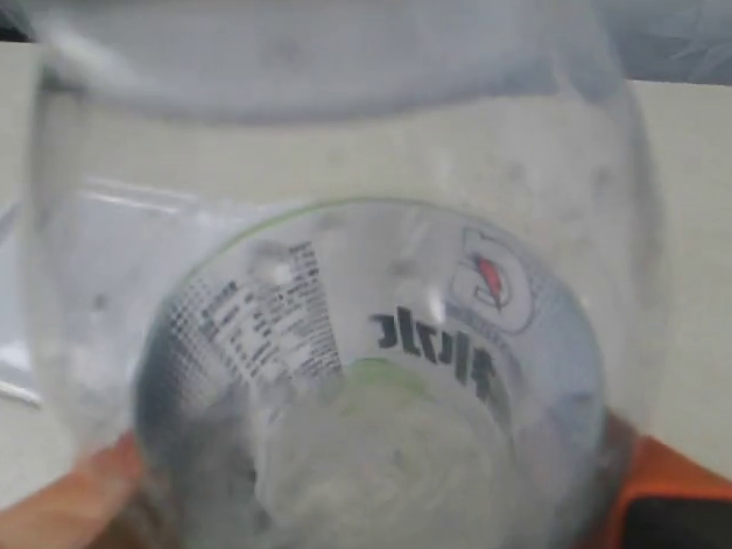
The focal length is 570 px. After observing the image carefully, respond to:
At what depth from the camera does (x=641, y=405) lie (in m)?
0.320

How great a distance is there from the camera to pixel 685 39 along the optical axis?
1.617 feet

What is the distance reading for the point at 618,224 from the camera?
39.4 cm

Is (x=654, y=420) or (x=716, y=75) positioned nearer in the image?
(x=654, y=420)

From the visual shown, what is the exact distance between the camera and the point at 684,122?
448 mm

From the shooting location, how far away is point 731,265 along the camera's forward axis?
0.366 metres

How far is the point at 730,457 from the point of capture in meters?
0.298

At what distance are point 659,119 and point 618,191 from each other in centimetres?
9.3

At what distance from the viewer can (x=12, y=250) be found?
0.451m

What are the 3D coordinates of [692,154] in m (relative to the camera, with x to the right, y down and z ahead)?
(0.242, -0.089, 0.427)

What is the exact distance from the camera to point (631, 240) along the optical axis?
0.386 metres

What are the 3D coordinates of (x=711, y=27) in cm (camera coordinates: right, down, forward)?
(28.9, -20.7, 47.7)

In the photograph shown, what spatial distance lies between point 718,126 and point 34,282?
0.526 m

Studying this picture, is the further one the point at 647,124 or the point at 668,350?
the point at 647,124

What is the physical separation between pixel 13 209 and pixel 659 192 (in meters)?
0.505

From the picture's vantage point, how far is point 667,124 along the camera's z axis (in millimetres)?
449

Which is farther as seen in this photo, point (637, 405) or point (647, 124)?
point (647, 124)

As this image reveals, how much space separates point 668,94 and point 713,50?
0.239 feet

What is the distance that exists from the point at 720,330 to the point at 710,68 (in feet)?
0.942

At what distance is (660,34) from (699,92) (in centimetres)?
7.0

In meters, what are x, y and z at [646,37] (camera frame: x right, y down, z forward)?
(0.246, -0.208, 0.504)
